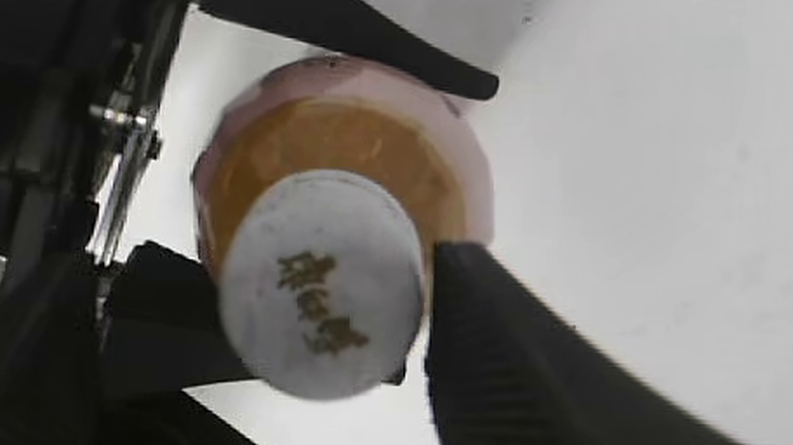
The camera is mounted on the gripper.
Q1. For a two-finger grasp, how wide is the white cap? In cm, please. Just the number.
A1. 2.9

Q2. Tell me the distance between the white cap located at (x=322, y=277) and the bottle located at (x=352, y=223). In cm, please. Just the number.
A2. 0.9

